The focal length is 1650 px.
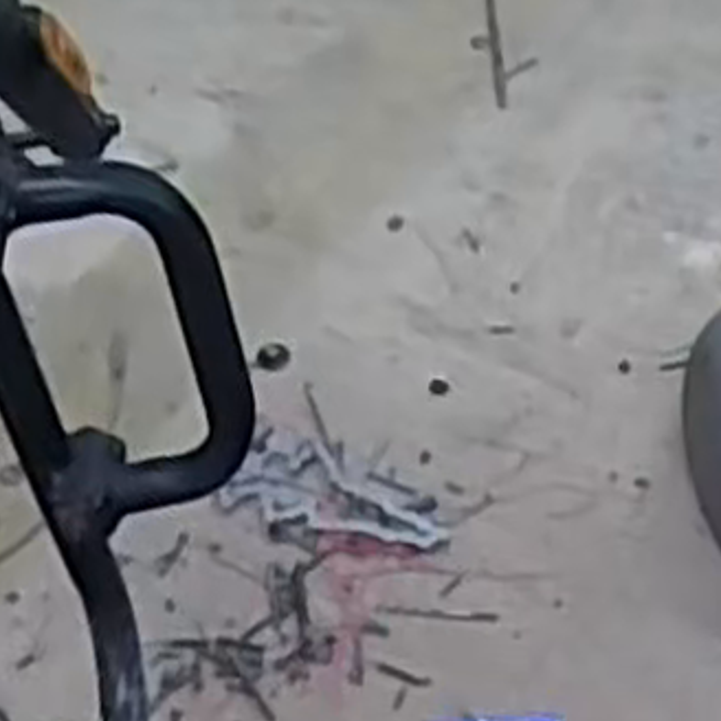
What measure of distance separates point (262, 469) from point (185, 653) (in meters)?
0.130

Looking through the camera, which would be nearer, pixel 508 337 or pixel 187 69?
pixel 508 337

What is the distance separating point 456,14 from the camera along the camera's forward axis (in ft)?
4.147

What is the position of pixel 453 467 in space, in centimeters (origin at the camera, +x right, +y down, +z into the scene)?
(6.1, 6.9, 107.4)

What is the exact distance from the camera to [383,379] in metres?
1.120

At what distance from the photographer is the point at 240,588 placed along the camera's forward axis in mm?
1036

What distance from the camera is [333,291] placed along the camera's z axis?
115.5cm

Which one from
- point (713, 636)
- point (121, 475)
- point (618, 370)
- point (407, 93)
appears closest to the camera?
point (121, 475)

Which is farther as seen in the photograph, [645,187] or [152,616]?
[645,187]

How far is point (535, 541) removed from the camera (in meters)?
1.044

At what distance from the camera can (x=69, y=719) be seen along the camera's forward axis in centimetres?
100.6

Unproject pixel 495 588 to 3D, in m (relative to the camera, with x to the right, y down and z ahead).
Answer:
(0.084, 0.140, 1.022)

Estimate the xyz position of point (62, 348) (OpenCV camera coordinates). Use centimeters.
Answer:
(-19.8, -0.9, 113.7)

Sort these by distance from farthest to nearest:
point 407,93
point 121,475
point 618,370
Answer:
point 407,93
point 618,370
point 121,475

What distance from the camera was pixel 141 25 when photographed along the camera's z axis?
128.6 centimetres

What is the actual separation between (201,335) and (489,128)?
2.254 feet

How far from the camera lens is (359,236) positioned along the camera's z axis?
3.871ft

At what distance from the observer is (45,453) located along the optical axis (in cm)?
60.7

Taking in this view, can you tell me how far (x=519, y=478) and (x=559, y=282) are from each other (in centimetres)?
14.9

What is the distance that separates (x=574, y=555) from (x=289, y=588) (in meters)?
0.178

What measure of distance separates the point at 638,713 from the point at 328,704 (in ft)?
0.592

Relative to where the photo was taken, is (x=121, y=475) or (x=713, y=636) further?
(x=713, y=636)

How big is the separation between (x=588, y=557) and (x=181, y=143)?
1.438ft
